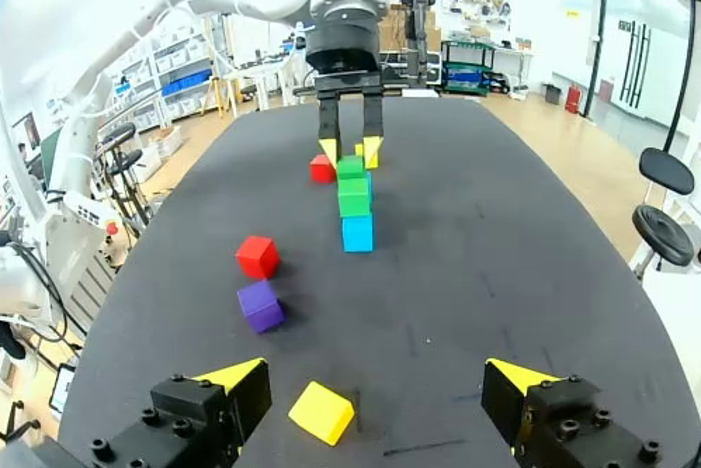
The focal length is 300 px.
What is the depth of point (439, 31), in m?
2.815
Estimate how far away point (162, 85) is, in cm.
294.0
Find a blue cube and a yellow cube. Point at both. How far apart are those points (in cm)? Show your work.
Blue cube: pixel (357, 226), depth ≈ 29.7 cm
Yellow cube: pixel (319, 411), depth ≈ 16.5 cm
Difference across the image ≈ 12.8 cm
Depth difference = 29.7 - 16.5 = 13.2 cm
Total distance = √(difference across the image² + depth difference²) = √(12.8² + 13.2²) = 18.4 cm
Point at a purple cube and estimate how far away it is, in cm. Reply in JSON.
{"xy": [260, 308], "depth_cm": 22.3}
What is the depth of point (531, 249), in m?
0.309
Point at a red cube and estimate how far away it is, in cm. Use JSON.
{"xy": [257, 255], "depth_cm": 26.4}
